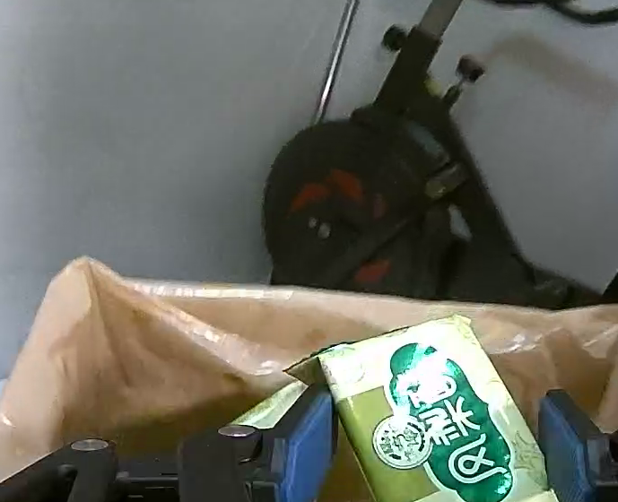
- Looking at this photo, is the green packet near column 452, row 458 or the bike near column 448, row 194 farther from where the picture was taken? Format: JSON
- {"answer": "bike"}
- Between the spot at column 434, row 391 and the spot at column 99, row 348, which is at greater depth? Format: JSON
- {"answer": "spot at column 99, row 348"}
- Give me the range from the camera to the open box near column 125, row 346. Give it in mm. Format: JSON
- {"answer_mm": 289}
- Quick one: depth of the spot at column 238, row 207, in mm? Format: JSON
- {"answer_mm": 1530}
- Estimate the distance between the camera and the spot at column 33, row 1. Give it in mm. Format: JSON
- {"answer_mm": 956}
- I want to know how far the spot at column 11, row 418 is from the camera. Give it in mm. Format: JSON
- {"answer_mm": 187}
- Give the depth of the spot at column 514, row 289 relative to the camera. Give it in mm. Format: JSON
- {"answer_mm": 1093}
